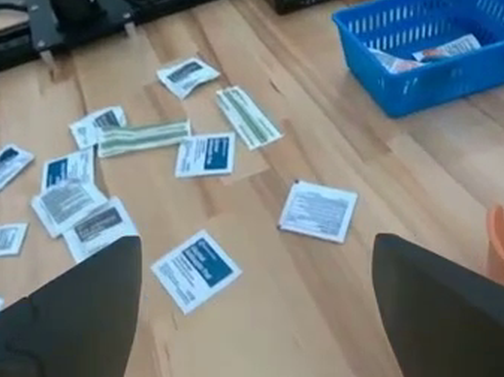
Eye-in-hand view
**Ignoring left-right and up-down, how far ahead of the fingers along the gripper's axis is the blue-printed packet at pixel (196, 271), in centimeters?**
Roughly 20.4 cm.

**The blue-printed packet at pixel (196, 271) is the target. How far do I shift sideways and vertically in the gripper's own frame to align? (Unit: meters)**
0.025 m to the left / 0.134 m down.

